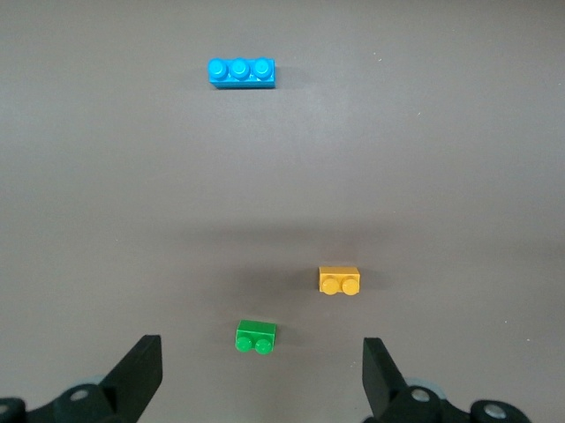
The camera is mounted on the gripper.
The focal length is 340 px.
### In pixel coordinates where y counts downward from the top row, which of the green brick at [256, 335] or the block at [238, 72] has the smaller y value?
the block

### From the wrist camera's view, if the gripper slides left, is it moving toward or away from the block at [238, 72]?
toward

